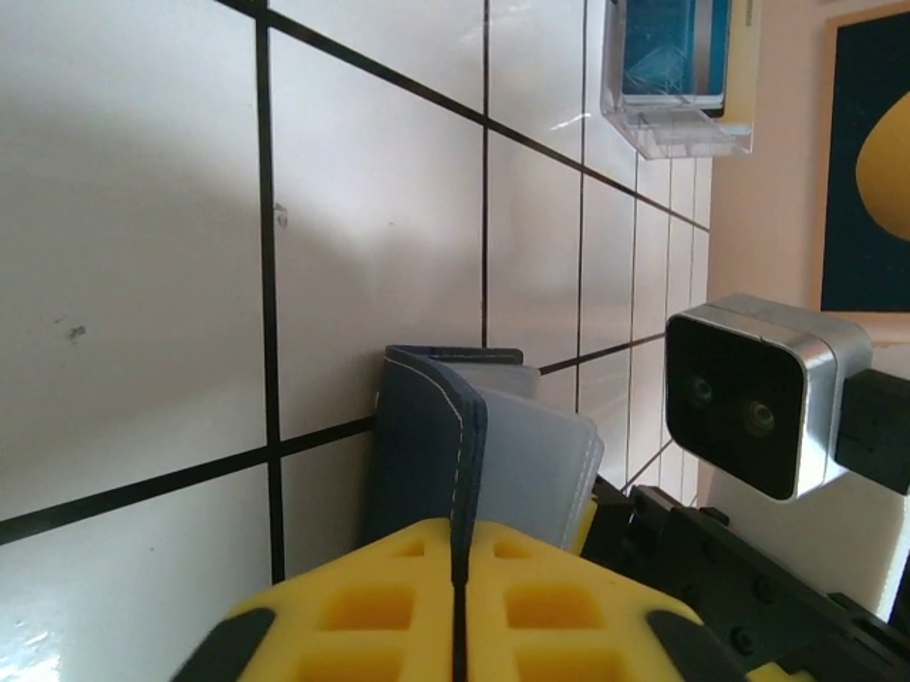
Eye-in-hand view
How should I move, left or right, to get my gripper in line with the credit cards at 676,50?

Right

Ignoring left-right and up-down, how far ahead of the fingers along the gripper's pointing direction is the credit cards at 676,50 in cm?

27.5 cm

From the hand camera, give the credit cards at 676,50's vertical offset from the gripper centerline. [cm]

8.1 cm up

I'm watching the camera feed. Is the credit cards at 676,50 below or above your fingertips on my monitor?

Above

